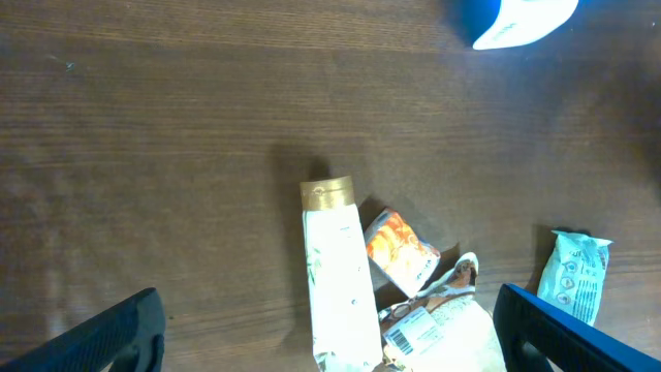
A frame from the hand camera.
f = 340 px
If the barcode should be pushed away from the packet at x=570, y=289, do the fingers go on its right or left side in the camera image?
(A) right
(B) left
(A) right
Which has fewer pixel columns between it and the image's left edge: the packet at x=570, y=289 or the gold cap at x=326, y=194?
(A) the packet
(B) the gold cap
(B) the gold cap
